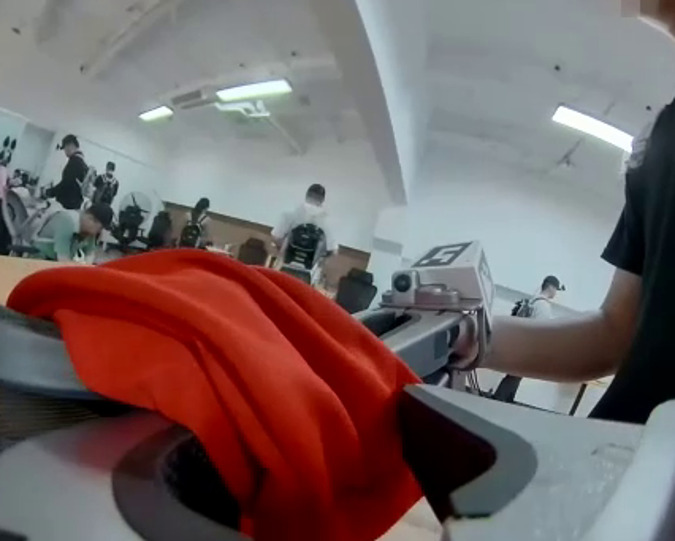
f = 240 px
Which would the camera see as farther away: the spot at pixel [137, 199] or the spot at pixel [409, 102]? That would be the spot at pixel [137, 199].
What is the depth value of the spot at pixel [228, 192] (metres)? Looks like 4.05 m.
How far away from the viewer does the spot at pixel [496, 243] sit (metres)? The depth is 2.81 m.
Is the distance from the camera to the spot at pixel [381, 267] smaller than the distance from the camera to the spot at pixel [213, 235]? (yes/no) yes
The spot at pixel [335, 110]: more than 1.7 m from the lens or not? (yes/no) yes
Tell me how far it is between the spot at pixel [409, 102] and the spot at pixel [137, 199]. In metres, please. It's about 5.30 m.
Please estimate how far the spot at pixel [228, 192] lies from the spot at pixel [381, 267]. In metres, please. Roughly 3.04 m in a straight line.
